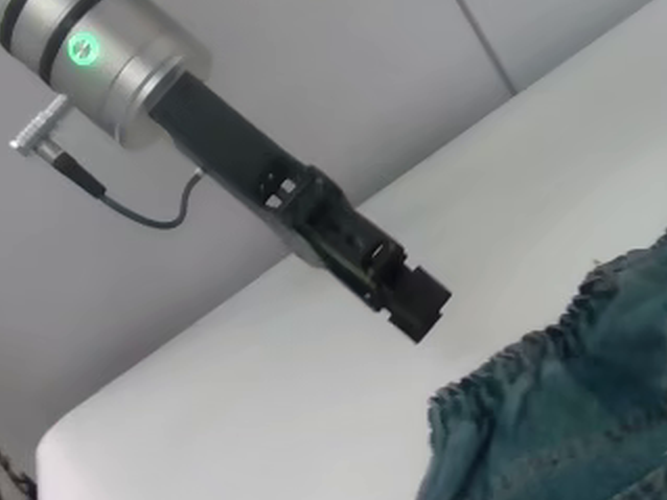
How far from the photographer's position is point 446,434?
1.678ft

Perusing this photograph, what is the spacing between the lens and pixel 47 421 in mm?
884

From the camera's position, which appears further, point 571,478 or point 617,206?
point 617,206

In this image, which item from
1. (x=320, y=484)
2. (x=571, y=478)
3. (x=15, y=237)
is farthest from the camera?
(x=15, y=237)

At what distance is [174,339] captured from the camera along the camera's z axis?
84.7cm

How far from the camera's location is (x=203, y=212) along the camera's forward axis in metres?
0.852

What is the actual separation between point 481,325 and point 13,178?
349 millimetres

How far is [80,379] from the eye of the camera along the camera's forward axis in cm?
87.4

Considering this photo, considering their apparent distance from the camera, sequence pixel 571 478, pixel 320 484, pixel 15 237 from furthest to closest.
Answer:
pixel 15 237
pixel 320 484
pixel 571 478

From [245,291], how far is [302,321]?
103 mm

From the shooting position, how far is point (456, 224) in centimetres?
73.5

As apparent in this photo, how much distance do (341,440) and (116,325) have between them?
0.306m

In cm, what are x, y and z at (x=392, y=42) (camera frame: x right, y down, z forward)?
(3.9, -13.9, 84.4)

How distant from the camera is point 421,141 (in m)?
0.874

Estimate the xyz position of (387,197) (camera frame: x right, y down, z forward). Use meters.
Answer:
(0.036, -0.035, 0.842)

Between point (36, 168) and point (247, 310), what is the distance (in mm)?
161

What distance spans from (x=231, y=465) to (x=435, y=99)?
328 mm

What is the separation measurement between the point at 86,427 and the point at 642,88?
1.321 ft

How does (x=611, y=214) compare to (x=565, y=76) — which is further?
(x=565, y=76)

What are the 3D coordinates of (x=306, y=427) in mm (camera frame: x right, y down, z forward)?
(-13, 88, 633)

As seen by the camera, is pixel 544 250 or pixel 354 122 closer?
pixel 544 250

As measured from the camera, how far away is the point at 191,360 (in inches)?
31.50

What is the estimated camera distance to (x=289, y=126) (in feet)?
2.786
